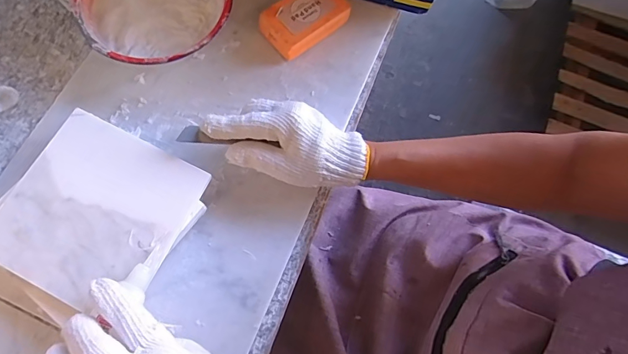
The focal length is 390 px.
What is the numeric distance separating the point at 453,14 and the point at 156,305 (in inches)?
53.56

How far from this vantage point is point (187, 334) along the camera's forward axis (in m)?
0.352

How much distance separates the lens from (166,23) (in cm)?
40.7

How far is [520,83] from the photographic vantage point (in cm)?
130.4

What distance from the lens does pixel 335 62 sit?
0.451 metres

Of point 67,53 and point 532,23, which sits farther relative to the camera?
point 532,23

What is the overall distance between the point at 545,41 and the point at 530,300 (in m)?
1.325

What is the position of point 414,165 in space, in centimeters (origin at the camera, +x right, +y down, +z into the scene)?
(9.2, -1.2, 36.9)

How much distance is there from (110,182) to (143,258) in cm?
7.9

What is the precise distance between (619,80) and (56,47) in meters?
1.464

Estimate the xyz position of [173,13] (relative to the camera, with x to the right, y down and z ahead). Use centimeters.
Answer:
(-16.0, -18.6, 41.3)

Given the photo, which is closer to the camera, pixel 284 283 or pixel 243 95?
pixel 284 283

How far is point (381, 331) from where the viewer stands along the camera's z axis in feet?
1.449

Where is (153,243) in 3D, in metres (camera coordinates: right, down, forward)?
(-0.142, 0.059, 0.331)

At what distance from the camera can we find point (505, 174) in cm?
35.7

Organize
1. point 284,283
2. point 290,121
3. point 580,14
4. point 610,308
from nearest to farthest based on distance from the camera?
point 610,308
point 290,121
point 284,283
point 580,14

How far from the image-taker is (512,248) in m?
0.433

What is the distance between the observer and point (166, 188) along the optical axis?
1.141ft

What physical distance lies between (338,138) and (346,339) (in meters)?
0.247

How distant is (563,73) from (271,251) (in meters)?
1.245

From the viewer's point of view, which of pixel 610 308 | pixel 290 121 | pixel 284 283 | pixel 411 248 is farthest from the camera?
pixel 411 248

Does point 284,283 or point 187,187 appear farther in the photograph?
point 284,283

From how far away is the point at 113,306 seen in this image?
0.884 feet
